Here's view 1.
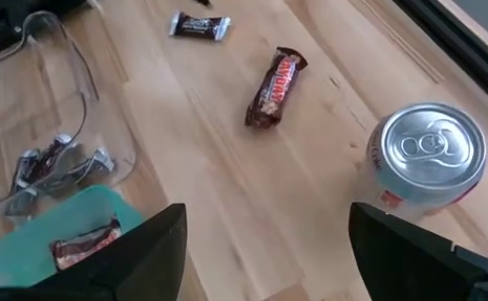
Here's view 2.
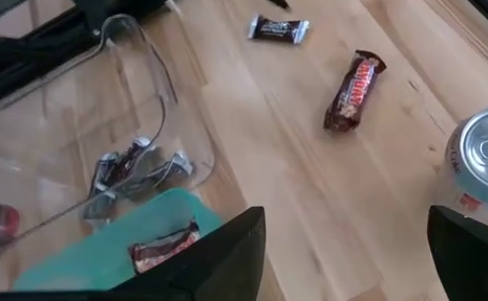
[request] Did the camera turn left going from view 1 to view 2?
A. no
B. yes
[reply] B. yes
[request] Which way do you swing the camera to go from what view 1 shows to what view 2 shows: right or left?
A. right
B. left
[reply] B. left
